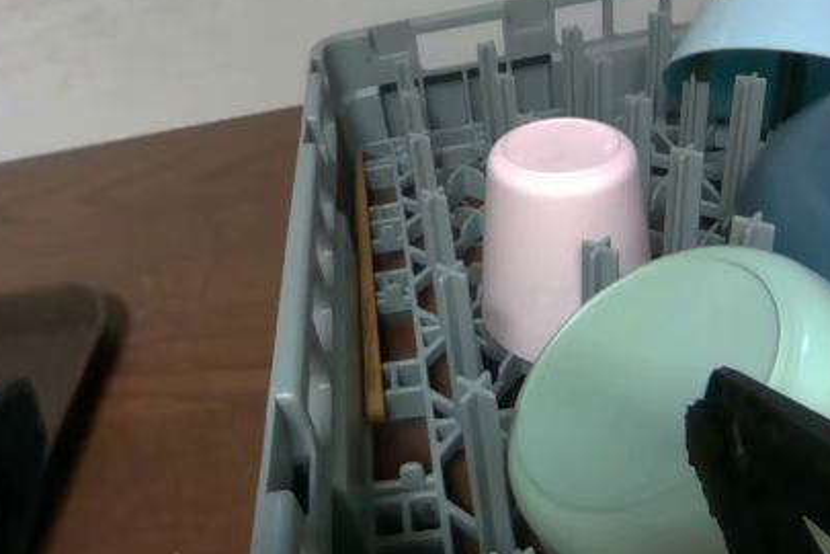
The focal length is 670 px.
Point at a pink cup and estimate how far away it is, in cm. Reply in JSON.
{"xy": [562, 222], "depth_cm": 24.4}
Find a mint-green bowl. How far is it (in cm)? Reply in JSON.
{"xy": [640, 370], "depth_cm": 17.9}
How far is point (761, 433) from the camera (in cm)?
8.0
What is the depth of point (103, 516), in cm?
28.2
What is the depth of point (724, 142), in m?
0.405
